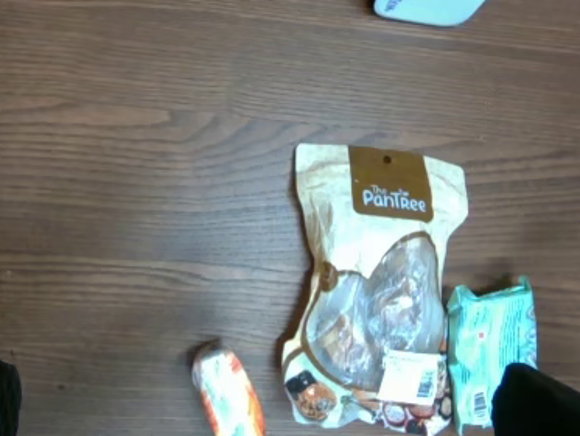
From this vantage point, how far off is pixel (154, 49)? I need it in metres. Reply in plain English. Roughly 0.409 m.
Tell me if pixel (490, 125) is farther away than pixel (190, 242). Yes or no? Yes
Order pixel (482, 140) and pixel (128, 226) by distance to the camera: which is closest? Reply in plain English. Pretty sure it's pixel (128, 226).
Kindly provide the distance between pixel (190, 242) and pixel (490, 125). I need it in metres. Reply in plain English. 0.291 m or so.
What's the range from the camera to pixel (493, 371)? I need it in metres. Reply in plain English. Depth: 0.429 m.
